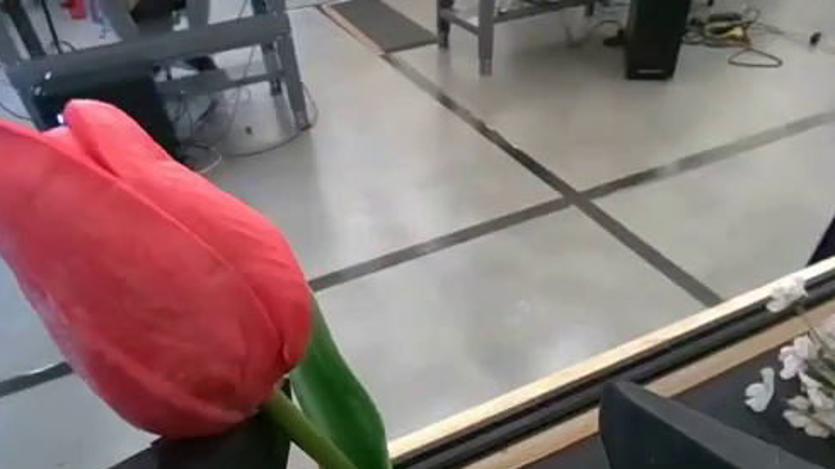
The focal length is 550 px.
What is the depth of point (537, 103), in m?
3.04
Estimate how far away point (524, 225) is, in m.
2.20
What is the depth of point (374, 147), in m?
2.84
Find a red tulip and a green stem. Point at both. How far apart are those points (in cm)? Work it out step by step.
Red tulip: pixel (157, 273), depth ≈ 7.4 cm
Green stem: pixel (280, 408), depth ≈ 9.1 cm
Offset in the image plane ≈ 2.4 cm
Depth offset = 9.1 − 7.4 = 1.7 cm
Distance = √(offset in the image plane² + depth offset²) = √(2.4² + 1.7²) = 2.9 cm
